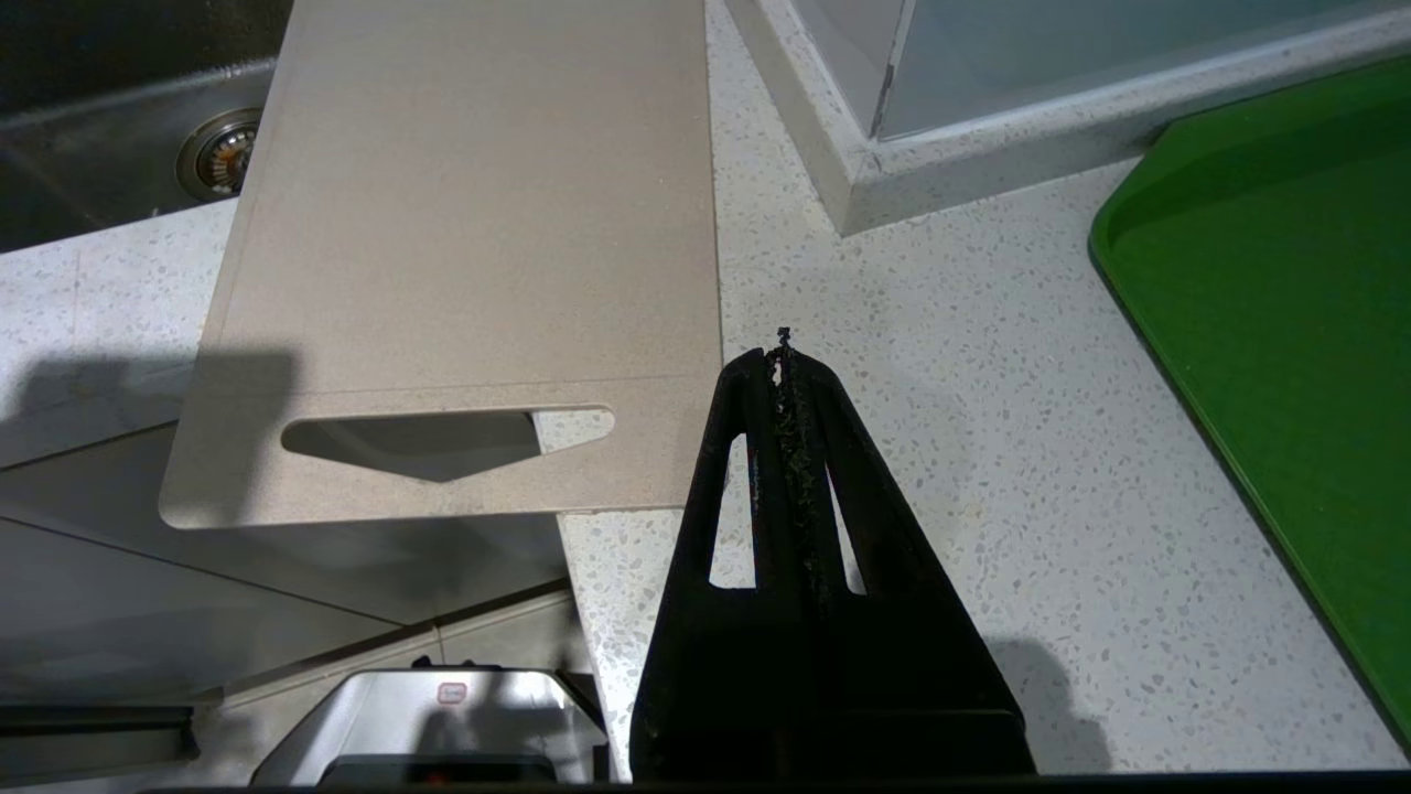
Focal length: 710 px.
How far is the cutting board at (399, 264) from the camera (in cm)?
36.3
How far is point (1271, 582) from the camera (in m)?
0.276
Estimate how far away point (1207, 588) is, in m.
0.276
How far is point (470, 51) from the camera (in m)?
0.419
